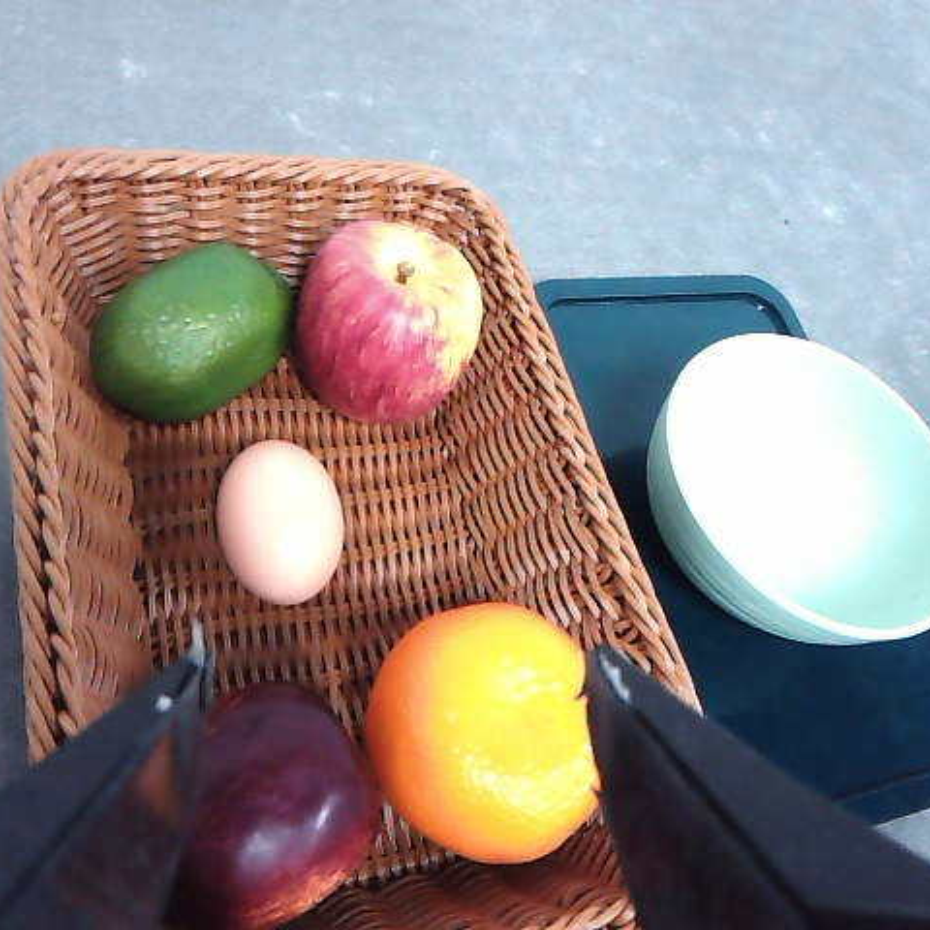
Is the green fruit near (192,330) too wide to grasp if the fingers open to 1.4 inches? Yes.
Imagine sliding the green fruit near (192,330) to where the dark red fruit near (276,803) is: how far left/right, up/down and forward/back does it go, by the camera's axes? Right by 1.6 inches; down by 5.3 inches; back by 2.9 inches.
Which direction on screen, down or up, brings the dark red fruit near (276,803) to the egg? Up.
